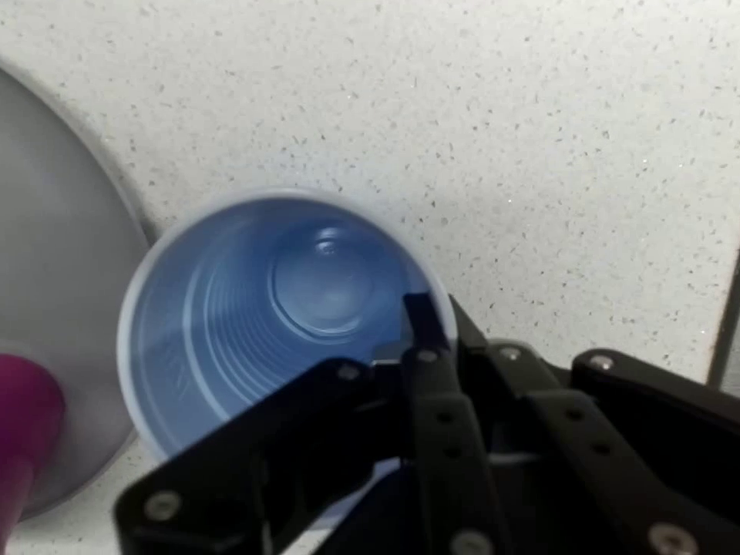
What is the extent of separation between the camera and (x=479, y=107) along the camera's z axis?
257mm

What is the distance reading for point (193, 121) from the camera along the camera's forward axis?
0.247 metres

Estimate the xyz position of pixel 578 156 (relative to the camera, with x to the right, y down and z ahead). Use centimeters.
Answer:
(9.6, -5.6, 26.8)

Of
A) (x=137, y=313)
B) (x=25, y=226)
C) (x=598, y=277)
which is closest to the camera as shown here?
(x=137, y=313)

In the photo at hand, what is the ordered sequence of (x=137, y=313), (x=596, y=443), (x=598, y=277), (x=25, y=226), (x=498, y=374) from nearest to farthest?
(x=596, y=443), (x=498, y=374), (x=137, y=313), (x=25, y=226), (x=598, y=277)

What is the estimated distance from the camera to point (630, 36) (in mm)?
252

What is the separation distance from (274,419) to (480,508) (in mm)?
44

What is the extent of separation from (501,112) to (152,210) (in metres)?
0.167

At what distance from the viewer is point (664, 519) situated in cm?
7.6

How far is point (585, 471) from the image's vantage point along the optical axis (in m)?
0.085

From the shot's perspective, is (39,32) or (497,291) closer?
(39,32)

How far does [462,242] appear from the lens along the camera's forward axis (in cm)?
27.7

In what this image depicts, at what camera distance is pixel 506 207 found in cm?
27.4

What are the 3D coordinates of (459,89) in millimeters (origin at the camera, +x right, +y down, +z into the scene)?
(40, -84, 253)

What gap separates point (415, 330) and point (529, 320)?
0.172 metres

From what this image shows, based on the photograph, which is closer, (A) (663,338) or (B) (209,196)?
(B) (209,196)

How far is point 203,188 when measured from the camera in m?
0.257

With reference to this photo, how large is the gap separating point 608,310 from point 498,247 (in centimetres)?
6.9

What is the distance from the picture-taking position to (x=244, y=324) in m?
0.215

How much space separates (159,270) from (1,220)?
140 millimetres

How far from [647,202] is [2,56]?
300 millimetres

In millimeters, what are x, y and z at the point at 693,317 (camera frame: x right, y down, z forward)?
(166, 20, 302)

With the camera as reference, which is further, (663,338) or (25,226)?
(663,338)
